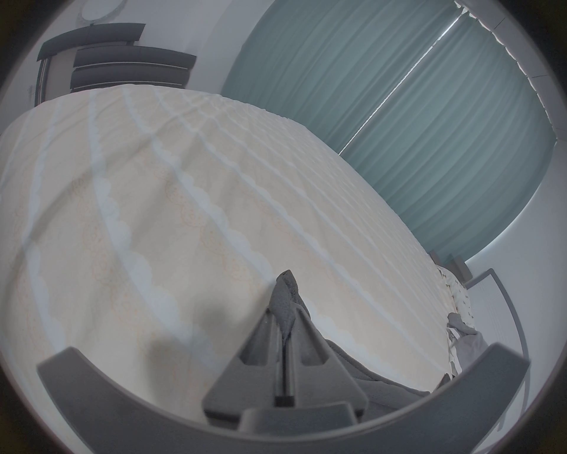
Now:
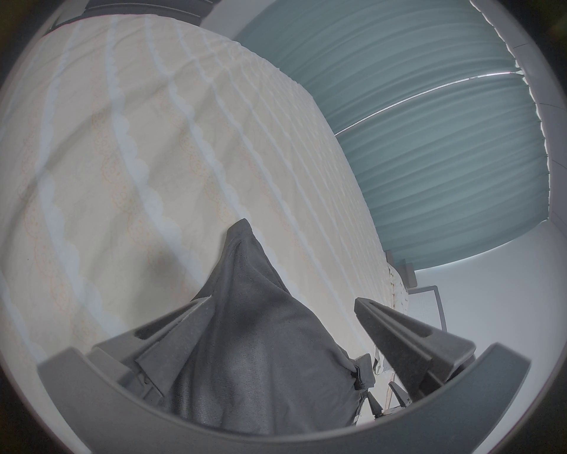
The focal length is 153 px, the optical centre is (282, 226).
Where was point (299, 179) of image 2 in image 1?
[318, 205]
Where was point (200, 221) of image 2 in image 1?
[201, 284]
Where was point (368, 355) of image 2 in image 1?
[446, 375]
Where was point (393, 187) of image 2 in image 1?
[413, 184]
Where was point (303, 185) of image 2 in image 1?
[324, 210]
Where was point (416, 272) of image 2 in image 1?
[467, 263]
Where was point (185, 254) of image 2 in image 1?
[186, 331]
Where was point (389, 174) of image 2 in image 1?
[404, 172]
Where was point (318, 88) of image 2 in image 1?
[307, 117]
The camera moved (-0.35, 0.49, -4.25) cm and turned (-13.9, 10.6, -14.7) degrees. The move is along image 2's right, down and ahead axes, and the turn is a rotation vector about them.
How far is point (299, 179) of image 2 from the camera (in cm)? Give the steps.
Same point in image 1: (318, 205)
Lens distortion: small
With the camera's turn undone = (318, 205) rotated by (13.9, -10.6, 14.7) degrees = (300, 173)
Shift in y = 173 - 179 = -6 px, too small to triangulate
Depth by eye: about 29.6 cm
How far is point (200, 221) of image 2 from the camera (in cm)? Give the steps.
Same point in image 1: (201, 284)
Lens distortion: too large to triangulate
Depth by eye: about 12.8 cm
